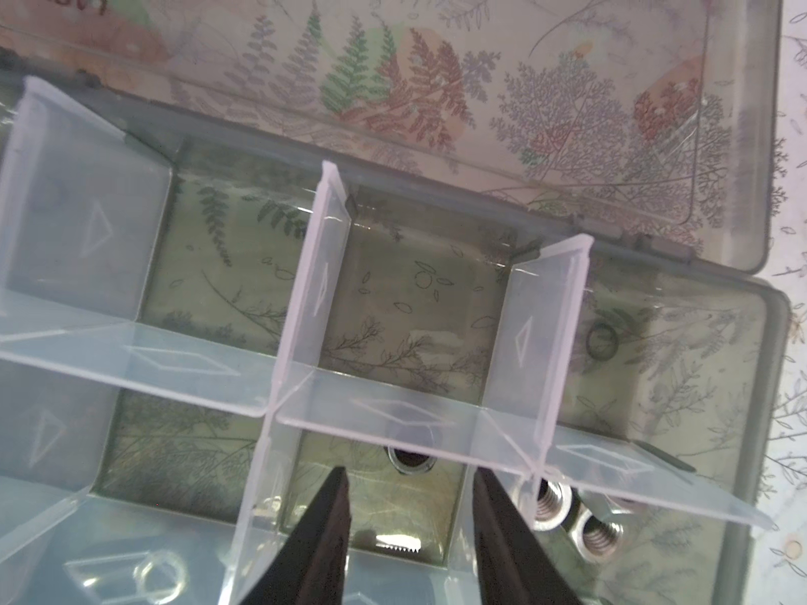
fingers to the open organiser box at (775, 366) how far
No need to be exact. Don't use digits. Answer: twelve centimetres
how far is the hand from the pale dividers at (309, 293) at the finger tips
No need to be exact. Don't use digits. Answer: six centimetres
